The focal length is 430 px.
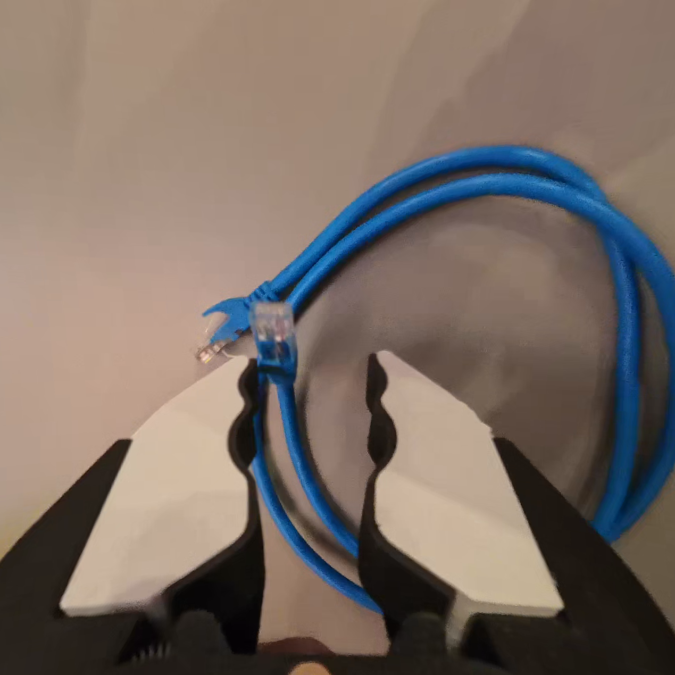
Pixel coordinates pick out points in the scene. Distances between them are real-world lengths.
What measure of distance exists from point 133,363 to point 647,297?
19.0 cm

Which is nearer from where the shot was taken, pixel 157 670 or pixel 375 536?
pixel 157 670

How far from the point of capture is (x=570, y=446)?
0.492 ft

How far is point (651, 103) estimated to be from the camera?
138 mm

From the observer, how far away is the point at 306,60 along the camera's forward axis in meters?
0.15

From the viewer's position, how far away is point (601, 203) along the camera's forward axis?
133mm

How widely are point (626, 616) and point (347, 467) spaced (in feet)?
0.38

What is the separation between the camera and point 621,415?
0.14 m

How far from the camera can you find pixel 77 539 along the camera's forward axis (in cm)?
6.4

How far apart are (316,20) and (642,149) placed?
4.24 inches

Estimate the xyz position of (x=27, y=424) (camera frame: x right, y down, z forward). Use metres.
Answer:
(-0.152, 0.044, 0.195)

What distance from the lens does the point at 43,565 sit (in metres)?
0.06

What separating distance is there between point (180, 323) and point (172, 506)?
0.375 ft

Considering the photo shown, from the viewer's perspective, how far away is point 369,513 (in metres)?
0.07

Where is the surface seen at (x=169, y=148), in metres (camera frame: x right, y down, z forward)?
(-0.064, -0.068, 0.167)

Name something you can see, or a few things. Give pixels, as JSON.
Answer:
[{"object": "coiled blue ethernet cord", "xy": [631, 325]}]
